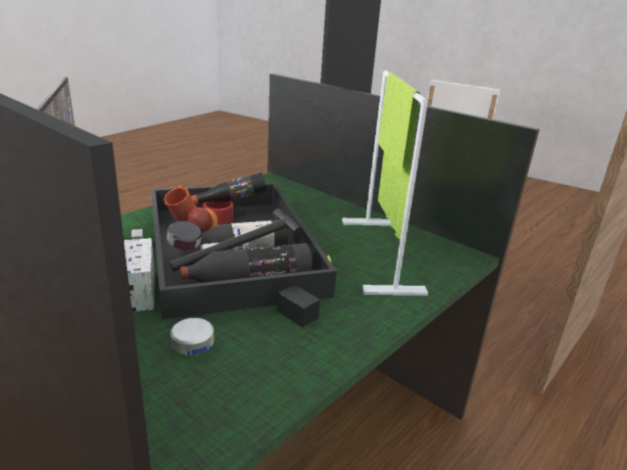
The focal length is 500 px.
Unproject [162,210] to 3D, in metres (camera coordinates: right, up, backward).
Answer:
(-0.483, 0.080, -1.586)

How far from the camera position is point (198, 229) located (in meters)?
1.30

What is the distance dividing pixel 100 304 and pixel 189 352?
51.0 centimetres

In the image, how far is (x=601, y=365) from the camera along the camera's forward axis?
2.02 metres

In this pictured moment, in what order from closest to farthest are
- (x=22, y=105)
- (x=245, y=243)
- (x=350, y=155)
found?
(x=22, y=105), (x=245, y=243), (x=350, y=155)

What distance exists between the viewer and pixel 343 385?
0.94 m

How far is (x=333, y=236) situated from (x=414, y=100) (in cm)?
51.4

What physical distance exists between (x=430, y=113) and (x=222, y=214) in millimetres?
689

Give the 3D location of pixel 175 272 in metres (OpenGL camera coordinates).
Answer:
(-0.348, -0.095, -1.256)

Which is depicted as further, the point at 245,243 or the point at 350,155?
the point at 350,155

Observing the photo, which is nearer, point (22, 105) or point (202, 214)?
point (22, 105)

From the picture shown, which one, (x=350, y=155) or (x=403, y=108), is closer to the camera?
(x=403, y=108)

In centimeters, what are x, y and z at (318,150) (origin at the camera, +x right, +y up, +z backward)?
(1.9, 30.5, -178.7)

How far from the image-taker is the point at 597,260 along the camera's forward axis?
175.6 cm

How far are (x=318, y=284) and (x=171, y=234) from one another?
0.40 m

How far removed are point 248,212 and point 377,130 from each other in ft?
1.61

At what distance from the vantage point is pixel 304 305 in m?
1.07

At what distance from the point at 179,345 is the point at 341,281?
0.46 metres

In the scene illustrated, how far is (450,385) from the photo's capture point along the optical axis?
1702 millimetres

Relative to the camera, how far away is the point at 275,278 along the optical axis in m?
1.13

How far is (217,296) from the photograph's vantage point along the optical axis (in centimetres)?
109.9

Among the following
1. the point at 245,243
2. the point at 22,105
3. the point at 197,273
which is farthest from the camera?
the point at 245,243

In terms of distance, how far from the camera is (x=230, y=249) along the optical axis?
1.25m
